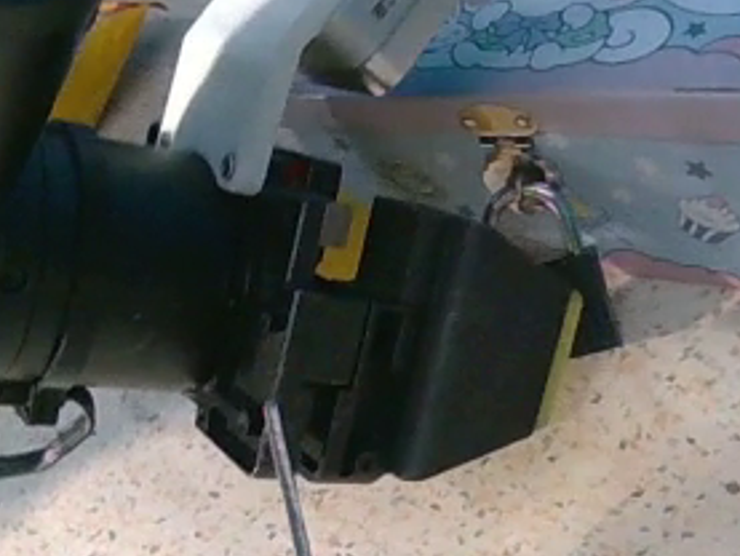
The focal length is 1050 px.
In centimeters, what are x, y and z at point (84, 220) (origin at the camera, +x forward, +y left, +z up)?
(19.9, 5.5, 1.1)

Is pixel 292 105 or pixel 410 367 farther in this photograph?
pixel 292 105

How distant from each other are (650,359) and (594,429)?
2.5cm

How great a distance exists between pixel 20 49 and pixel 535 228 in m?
0.16

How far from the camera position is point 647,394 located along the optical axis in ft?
0.93

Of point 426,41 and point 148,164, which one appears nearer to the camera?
point 148,164

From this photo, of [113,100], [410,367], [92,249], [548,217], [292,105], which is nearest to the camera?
[92,249]

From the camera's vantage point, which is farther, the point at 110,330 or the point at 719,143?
the point at 719,143

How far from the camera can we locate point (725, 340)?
28.2 centimetres

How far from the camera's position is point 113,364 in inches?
8.40

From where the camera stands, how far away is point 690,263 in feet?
0.94

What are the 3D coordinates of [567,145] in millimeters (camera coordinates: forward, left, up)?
(268, -50, 33)

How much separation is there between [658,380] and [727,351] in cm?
1.9

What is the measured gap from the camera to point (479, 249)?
219 mm

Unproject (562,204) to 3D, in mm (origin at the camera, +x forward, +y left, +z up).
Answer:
(273, -49, 19)

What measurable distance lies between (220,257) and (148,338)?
0.073ft

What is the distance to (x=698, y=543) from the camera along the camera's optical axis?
249mm

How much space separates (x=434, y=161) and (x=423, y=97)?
0.082ft

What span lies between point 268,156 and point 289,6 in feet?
0.10

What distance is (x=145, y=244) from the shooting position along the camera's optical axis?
207 mm

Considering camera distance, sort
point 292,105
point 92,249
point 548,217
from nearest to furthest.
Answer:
point 92,249
point 548,217
point 292,105

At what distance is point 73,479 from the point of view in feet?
1.17

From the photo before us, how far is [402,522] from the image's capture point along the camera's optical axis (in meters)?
0.29
